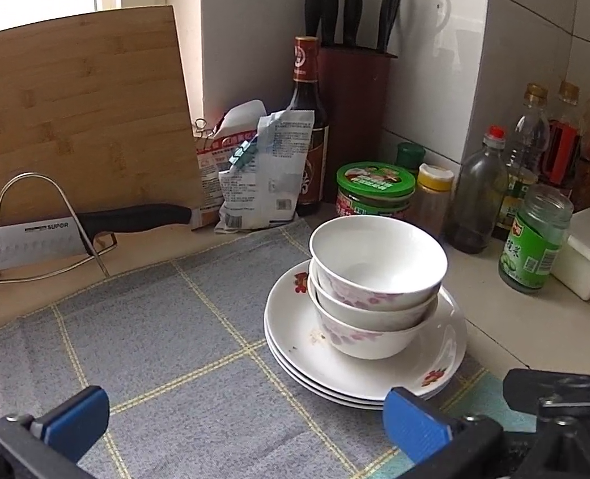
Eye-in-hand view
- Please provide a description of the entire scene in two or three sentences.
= A stack of three white bowls with a floral pattern sits on a pile of white plates, on a grey cloth with yellow lines. Behind it are a wooden cutting board, a knife with a black handle resting in a wire stand, some plastic packets, a knife block, and an assortment of bottles and jars against a tiled wall. Parts of a gripper with blue pads are visible at the bottom of the image.
- Camera-to-surface at <2, 3> range? Measure in centimeters. Round it. Number only.
= 44
- Compute the norm of the vector from the knife near <52, 238> to the bamboo cutting board near <35, 135>. Measure in centimeters. Round it. Number only.
= 11
- Depth to the bamboo cutting board near <35, 135>, please. Measure in centimeters. Round it. Number only.
= 37
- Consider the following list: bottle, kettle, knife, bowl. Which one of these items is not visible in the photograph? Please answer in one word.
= Kettle
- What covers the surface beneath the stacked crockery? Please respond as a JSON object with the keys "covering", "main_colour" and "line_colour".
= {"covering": "cloth", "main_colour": "grey", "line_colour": "yellow"}
